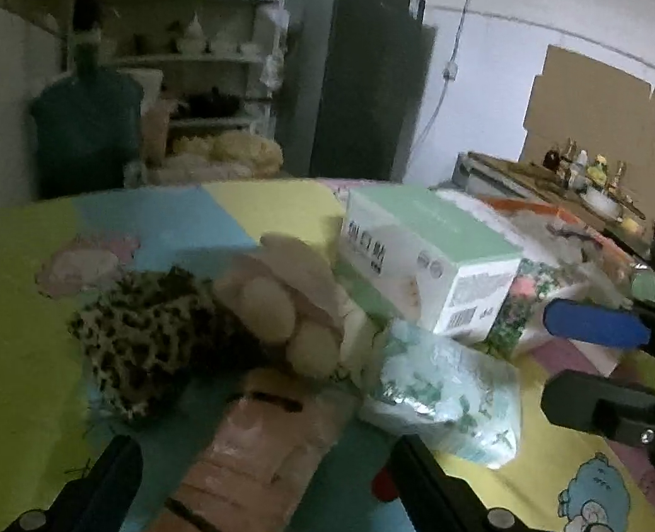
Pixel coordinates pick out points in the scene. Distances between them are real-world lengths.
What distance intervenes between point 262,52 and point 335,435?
80.14 inches

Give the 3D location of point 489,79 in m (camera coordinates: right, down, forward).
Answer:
(0.887, -1.023, 1.778)

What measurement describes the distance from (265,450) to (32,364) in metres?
0.130

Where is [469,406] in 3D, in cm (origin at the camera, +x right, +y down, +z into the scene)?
(6.2, 5.6, 14.8)

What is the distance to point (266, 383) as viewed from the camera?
0.477 feet

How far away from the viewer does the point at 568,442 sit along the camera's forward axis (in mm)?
174

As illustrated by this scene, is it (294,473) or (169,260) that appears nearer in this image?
(294,473)

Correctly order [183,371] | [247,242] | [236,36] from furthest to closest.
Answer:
[236,36] > [247,242] > [183,371]

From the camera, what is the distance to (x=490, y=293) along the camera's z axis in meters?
0.200

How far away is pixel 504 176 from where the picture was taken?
1.243 meters

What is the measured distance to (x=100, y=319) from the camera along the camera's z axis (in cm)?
15.4

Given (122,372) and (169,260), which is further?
(169,260)

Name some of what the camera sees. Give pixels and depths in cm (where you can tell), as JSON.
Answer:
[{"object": "dark fridge", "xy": [360, 84], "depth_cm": 190.8}, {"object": "leopard-print cloth", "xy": [152, 336], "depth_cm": 14.3}, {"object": "water jug", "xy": [82, 128]}, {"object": "small green tissue pack", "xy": [451, 399], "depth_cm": 14.8}, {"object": "beige plush toy", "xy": [285, 306], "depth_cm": 14.6}, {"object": "flat pink packet", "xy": [253, 474], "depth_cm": 11.0}]

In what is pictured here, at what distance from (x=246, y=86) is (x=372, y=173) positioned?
889mm

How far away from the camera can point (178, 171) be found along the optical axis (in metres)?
0.884

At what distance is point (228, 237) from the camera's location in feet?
0.933

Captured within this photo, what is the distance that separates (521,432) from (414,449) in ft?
0.284

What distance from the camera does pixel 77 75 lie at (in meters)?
0.654
